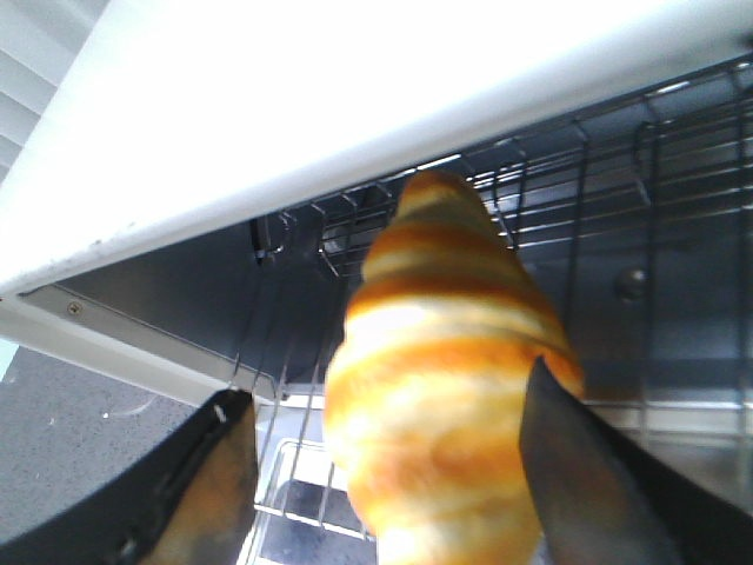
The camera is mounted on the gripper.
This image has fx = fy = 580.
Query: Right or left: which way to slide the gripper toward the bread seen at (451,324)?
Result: Right.
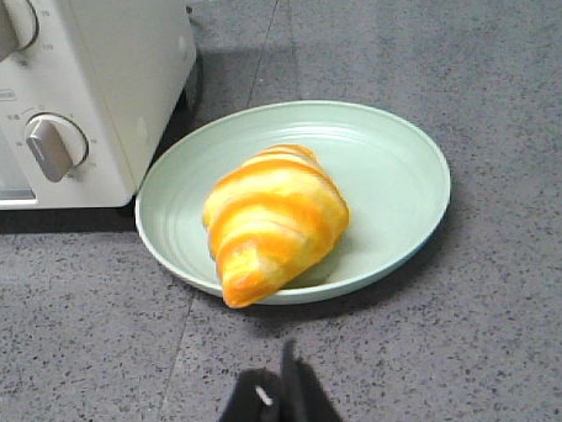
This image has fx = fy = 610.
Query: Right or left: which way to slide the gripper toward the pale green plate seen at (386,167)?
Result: Right.
